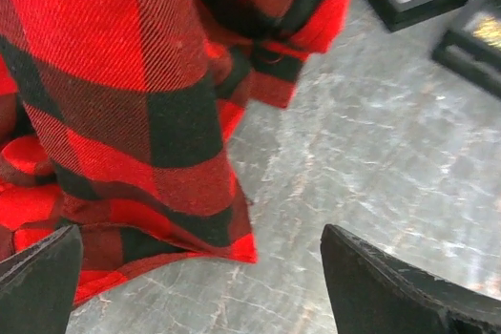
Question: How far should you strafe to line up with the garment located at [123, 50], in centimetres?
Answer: Left: 2.3 cm.

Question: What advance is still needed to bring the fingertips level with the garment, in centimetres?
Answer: Around 2.8 cm.

